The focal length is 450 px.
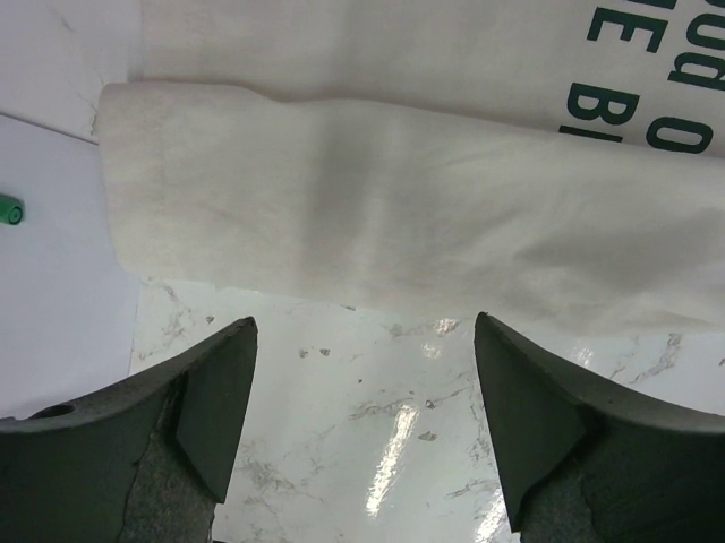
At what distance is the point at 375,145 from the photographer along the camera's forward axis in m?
0.20

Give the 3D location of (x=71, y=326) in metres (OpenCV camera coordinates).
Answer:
(-0.165, 0.029, 0.244)

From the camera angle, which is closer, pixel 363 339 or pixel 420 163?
pixel 420 163

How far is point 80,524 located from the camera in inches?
2.48

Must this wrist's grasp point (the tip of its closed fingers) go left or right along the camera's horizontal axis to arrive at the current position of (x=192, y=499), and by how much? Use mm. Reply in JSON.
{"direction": "left", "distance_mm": 36}

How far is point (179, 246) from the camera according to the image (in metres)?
0.21

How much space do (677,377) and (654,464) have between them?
0.24 meters

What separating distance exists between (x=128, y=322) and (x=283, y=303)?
0.09 metres

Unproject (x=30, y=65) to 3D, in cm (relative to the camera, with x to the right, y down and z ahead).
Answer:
(-14.6, -9.0, 18.9)

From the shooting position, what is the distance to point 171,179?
20.1 centimetres

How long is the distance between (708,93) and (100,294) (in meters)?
0.30

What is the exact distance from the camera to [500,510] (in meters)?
0.30

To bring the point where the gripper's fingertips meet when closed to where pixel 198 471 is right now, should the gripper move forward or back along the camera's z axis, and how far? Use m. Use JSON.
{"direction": "back", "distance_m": 0.051}

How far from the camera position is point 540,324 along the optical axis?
23.5cm

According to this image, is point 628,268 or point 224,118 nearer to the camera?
point 224,118

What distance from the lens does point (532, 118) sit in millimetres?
193

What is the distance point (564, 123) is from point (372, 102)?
0.279 ft

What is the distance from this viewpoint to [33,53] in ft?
0.62

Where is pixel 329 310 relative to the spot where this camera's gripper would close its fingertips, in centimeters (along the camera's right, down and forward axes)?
(-2.0, 0.1, 8.7)

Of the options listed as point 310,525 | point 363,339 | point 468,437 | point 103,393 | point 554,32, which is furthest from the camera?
point 310,525

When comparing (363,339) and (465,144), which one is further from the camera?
(363,339)

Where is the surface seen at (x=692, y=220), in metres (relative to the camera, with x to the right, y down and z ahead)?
(0.153, -0.025, 0.207)

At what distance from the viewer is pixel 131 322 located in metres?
0.24

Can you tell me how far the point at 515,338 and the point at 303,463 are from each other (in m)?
0.21

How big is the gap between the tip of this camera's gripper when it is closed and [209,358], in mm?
57

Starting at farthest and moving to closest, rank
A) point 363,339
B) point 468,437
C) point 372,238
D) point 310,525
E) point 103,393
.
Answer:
point 310,525, point 468,437, point 363,339, point 372,238, point 103,393

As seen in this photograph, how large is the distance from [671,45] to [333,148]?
0.15m
